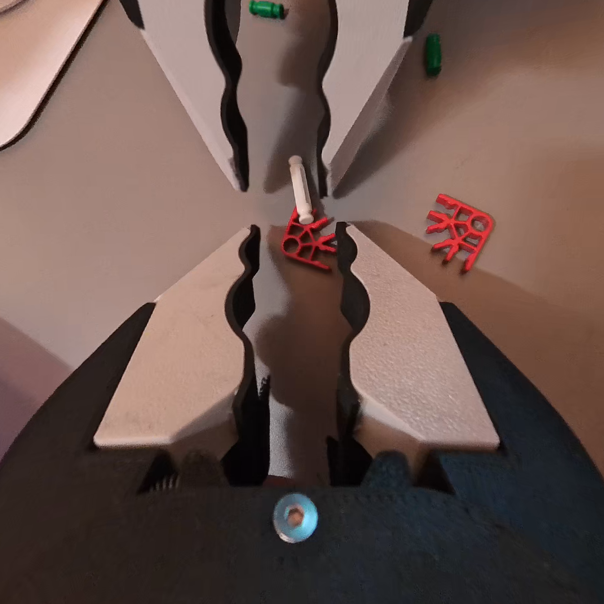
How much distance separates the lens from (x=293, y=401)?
15.1 centimetres

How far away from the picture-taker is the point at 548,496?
2.31 inches

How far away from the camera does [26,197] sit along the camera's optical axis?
184 millimetres

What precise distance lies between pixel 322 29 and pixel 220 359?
17.2 centimetres

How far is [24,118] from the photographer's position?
18.6 cm

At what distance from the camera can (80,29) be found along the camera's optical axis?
0.186 meters

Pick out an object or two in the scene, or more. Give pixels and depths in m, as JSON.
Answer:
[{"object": "table", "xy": [54, 231], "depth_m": 0.179}, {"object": "white rod", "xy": [300, 187], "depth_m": 0.153}, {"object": "red connector", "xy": [307, 242], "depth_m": 0.156}]

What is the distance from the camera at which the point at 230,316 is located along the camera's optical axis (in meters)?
0.090

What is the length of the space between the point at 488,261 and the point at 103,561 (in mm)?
145

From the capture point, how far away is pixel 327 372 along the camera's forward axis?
150 millimetres

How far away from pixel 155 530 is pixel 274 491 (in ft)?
0.053

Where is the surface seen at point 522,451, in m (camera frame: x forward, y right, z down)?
(0.064, 0.037, 0.024)

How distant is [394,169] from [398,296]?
0.267 feet

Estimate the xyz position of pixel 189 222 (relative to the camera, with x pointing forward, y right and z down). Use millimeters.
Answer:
(167, -53, -39)

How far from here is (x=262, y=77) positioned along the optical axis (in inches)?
6.61
